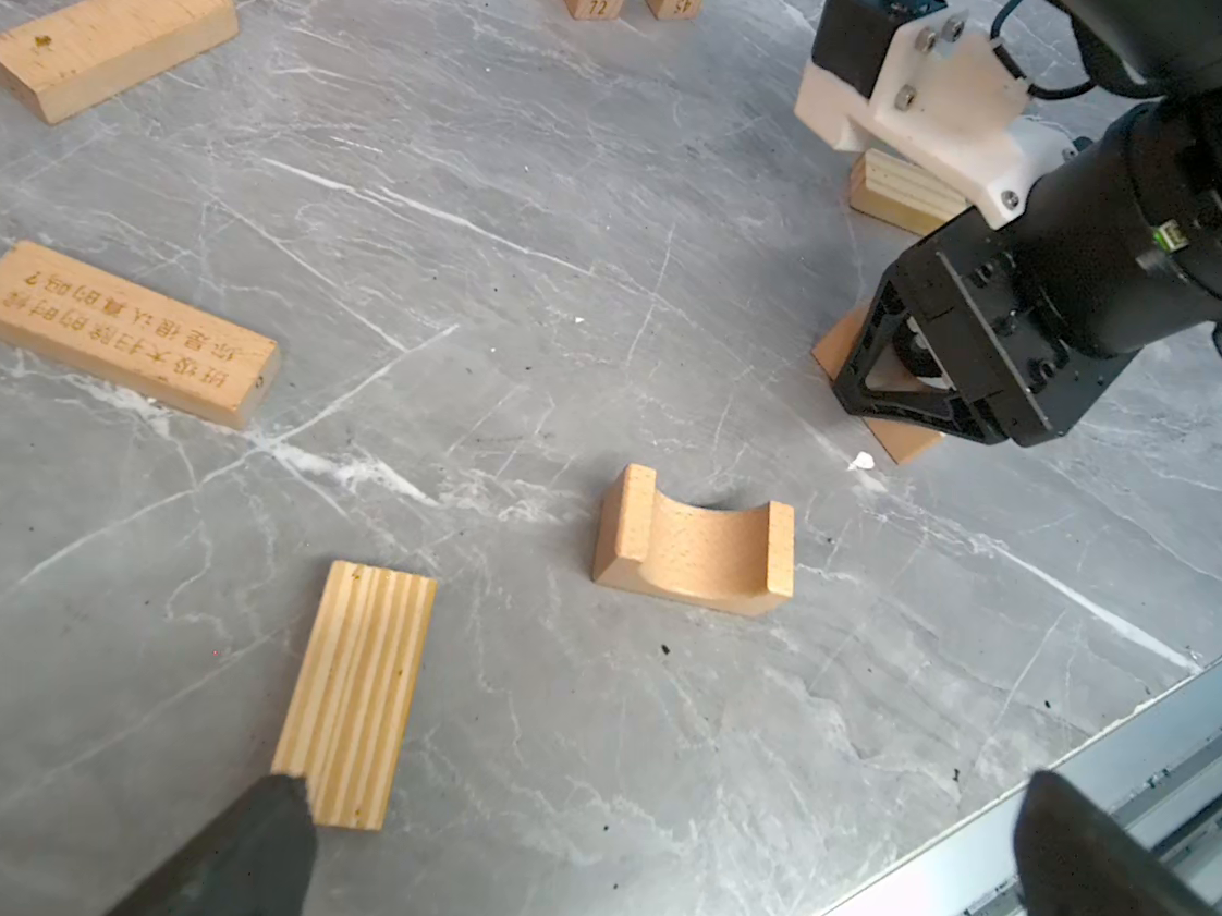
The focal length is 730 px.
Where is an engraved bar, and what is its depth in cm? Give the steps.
Location: (120, 334)
Edge pixels: (103, 378), (140, 287)
Apparent span = sqrt((140 - 103)^2 + (378 - 287)^2) = 98 px
Actual span: about 2.7 cm
Depth = focal length * actual span / apparent span = 730 * 2.7 / 98 = 20.1 cm
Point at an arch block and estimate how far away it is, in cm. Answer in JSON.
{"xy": [692, 544], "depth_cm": 25.1}
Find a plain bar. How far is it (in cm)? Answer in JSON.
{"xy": [109, 40], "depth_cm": 25.0}
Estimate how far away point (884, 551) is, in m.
0.287
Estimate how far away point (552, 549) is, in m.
0.243
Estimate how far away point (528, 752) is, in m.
0.215
